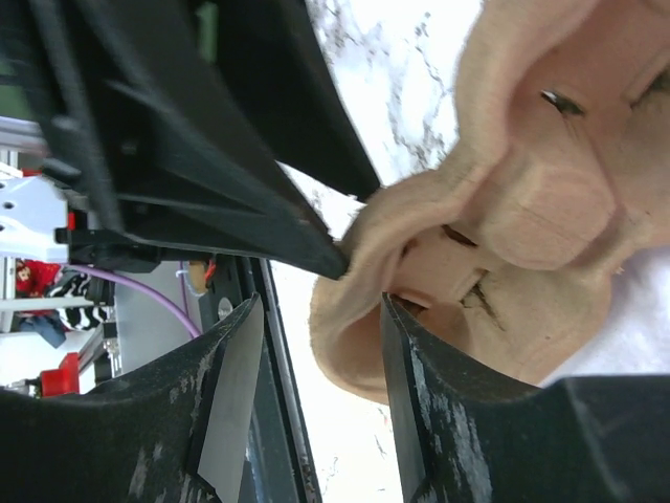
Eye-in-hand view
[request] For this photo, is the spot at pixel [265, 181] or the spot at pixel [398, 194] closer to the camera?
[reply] The spot at pixel [265, 181]
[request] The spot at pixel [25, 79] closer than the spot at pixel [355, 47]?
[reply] Yes
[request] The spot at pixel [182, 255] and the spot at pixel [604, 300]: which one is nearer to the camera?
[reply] The spot at pixel [604, 300]
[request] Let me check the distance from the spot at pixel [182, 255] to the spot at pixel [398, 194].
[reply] About 32.4 centimeters
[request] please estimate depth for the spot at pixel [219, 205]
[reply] About 12.5 centimeters
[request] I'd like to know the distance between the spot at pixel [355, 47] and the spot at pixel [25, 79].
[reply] About 24.0 centimeters
